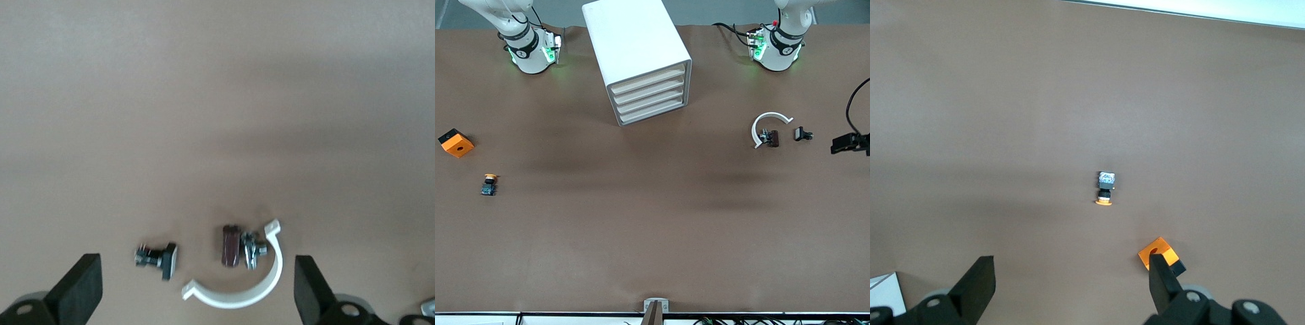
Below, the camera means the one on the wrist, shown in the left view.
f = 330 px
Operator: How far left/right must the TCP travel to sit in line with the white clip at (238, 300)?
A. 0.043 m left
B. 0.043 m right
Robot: B. 0.043 m right
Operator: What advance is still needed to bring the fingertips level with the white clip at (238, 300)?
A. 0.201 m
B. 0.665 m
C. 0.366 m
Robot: C. 0.366 m
